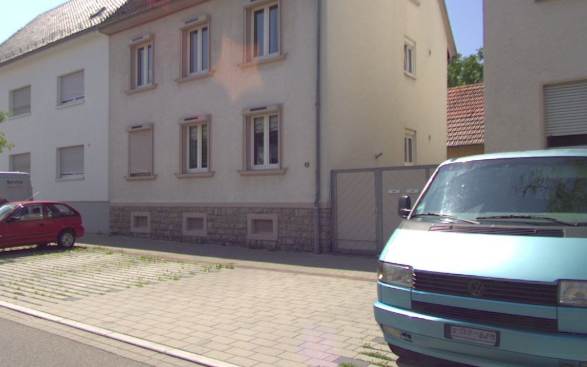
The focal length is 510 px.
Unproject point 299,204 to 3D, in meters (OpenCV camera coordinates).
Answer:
(0.11, 0.51, 13.10)

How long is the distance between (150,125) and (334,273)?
8993 millimetres

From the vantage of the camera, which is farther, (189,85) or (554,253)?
(189,85)

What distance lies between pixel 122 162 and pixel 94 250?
403 centimetres

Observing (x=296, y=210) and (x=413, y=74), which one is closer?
(x=296, y=210)

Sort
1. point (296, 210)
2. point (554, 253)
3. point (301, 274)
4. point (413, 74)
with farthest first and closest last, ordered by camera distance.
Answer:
1. point (413, 74)
2. point (296, 210)
3. point (301, 274)
4. point (554, 253)

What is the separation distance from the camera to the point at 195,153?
16.1m

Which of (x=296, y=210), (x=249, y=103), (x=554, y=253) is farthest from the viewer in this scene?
(x=249, y=103)

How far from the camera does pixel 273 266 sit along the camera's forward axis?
36.0ft

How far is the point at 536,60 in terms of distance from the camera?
34.1 feet

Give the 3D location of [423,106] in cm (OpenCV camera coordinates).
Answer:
(439, -258, 1851)

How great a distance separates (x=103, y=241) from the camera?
54.6 feet

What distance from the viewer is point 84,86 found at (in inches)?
726

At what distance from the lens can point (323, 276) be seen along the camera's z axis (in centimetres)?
981

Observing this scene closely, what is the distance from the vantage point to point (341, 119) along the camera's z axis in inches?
525

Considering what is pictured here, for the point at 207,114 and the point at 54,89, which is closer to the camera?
the point at 207,114

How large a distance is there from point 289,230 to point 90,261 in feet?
16.4

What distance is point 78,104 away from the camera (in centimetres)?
1890

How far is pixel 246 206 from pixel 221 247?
1465 mm

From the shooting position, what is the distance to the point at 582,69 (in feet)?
32.9

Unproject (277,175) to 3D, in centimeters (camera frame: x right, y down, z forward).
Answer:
(-44, -22, 1338)

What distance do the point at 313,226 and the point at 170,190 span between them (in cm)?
524

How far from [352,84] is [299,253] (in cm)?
461
